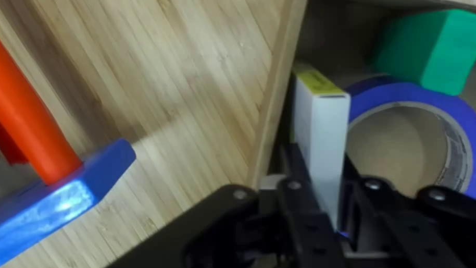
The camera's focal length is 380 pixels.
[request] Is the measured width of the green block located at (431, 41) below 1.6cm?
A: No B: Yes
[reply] A
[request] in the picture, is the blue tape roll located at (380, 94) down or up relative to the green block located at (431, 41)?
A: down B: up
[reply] A
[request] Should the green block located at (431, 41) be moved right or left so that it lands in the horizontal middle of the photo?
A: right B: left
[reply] B
